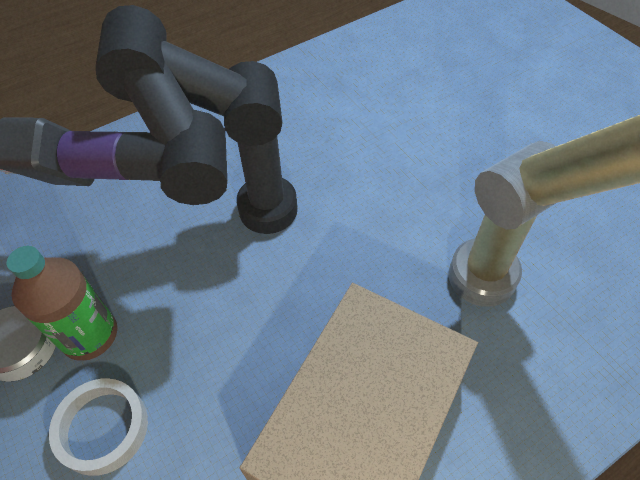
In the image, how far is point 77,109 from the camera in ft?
6.618

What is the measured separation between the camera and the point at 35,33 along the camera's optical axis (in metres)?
2.279

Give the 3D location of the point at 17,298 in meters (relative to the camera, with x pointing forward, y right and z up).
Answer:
(0.546, -0.301, -0.058)

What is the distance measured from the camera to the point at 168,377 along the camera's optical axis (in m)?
0.631

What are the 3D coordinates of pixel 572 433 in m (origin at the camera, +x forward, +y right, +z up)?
(0.589, 0.271, -0.208)

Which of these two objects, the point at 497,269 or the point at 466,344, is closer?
the point at 466,344

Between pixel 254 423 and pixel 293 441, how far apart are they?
10.6 cm

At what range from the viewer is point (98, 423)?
0.603 m

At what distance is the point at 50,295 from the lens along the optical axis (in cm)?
54.2

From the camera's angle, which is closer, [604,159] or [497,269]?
[604,159]

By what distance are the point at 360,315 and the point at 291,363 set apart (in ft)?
0.382

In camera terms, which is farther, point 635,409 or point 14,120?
point 635,409

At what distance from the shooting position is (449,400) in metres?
0.526

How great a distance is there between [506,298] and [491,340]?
0.183ft

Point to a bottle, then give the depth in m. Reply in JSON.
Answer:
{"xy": [61, 303], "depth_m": 0.550}

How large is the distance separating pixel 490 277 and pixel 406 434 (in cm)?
22.9

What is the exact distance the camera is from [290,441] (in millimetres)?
507

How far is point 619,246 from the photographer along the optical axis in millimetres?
721
